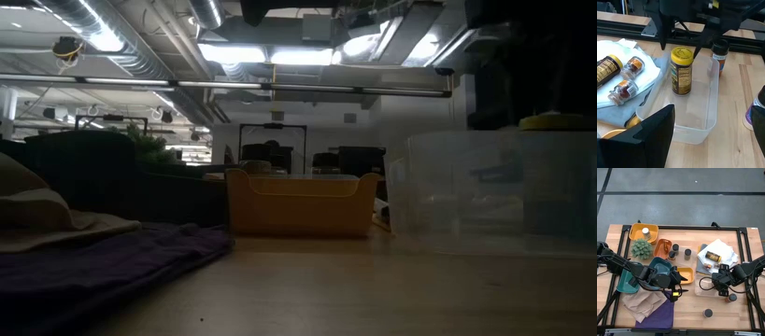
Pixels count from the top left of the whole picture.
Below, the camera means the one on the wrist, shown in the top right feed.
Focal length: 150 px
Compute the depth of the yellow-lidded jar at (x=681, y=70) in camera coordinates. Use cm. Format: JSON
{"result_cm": 32.3}

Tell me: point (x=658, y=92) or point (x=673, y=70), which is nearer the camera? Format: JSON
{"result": "point (x=673, y=70)"}

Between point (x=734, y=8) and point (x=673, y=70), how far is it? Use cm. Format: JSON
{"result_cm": 17.0}

